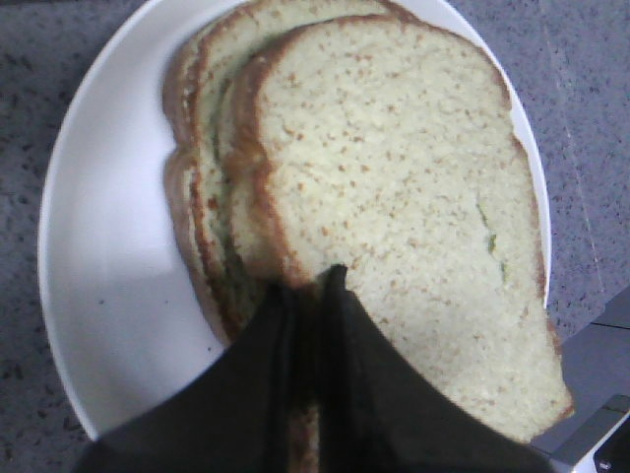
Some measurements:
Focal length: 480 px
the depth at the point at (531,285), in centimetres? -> 17 centimetres
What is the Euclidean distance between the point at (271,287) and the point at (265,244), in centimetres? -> 1 centimetre
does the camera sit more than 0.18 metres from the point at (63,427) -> no
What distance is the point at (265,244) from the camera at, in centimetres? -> 12 centimetres
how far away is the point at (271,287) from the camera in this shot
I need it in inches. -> 5 inches
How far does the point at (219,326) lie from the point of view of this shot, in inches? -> 5 inches
